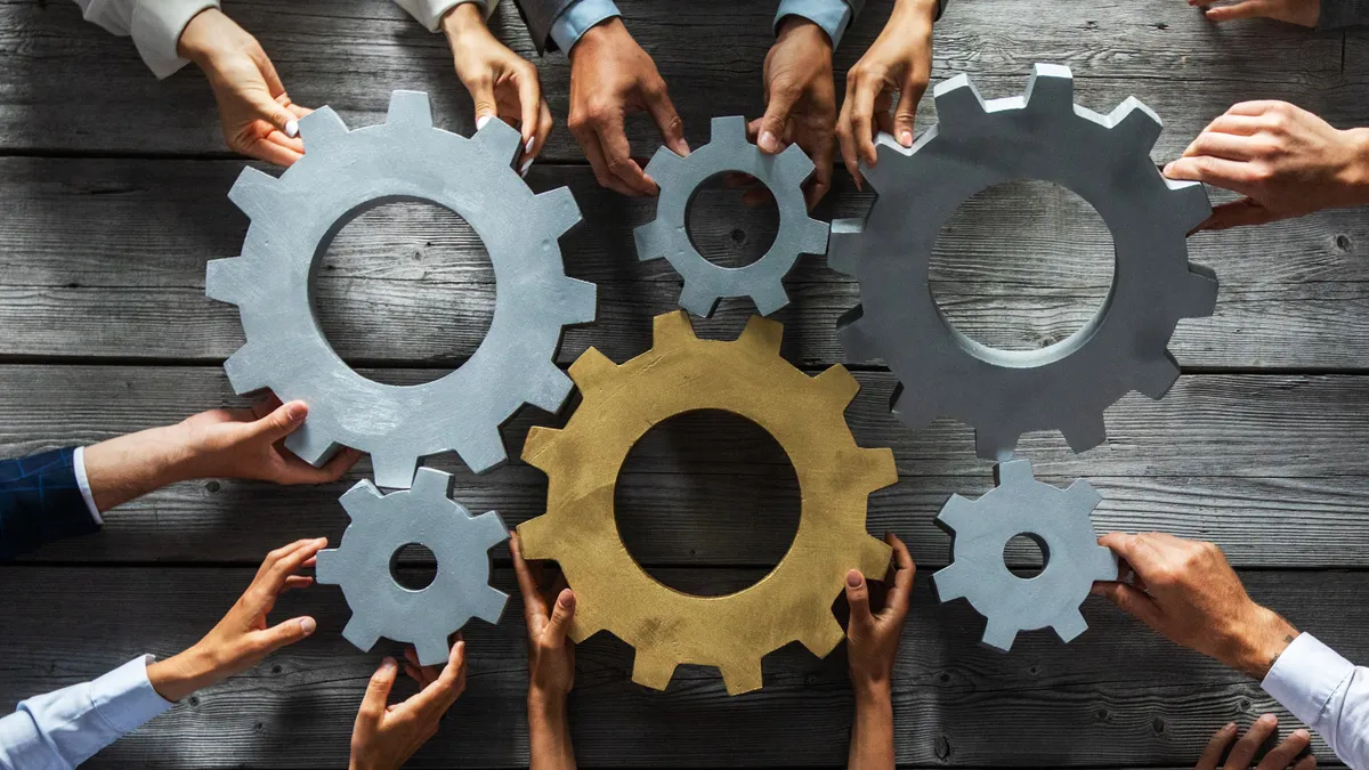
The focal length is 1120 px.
distance from the gear at (987, 163) to the white shirt cuff at (1306, 677): 499 millimetres
the gear at (987, 163) camera range: 846 millimetres
distance from the golden gear at (751, 399) to the spot at (1216, 364): 449 millimetres
depth at the golden gear at (751, 399): 903 millimetres
camera-to-white shirt cuff at (1306, 677) distance: 914 millimetres
